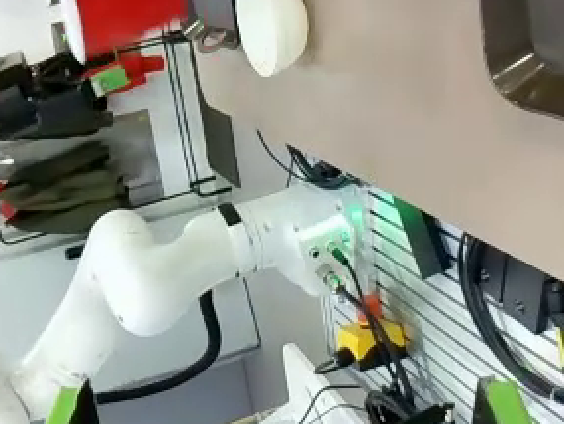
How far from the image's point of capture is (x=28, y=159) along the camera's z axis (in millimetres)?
4298

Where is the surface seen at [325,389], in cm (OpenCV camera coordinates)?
(7.7, 31.3, 124.3)

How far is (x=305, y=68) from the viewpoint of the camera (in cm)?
78.3

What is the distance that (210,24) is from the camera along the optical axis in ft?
3.43

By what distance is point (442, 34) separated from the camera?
518 millimetres

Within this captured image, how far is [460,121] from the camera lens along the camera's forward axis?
0.53 meters

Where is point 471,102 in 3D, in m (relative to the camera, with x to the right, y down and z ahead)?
(0.139, -0.080, 0.510)

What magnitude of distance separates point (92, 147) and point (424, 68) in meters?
4.09

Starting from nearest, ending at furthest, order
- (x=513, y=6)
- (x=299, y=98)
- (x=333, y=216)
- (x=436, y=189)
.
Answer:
1. (x=513, y=6)
2. (x=436, y=189)
3. (x=299, y=98)
4. (x=333, y=216)

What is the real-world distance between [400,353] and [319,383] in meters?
0.27

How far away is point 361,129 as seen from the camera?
69.5cm

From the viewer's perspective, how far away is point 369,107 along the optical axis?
2.182 ft

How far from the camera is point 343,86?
0.71 metres

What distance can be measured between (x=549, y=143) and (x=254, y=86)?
1.901 ft

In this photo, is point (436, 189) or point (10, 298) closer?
point (436, 189)

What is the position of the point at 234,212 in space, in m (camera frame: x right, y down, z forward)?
(-0.072, 0.002, 1.081)

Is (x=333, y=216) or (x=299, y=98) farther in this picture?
(x=333, y=216)

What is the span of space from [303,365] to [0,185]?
343.6 cm

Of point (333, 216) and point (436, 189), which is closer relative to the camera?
point (436, 189)

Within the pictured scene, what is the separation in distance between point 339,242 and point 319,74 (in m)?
0.39

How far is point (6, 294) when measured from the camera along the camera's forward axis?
4554mm

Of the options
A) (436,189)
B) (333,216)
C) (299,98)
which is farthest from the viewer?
(333,216)

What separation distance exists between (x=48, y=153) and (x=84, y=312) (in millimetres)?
3548
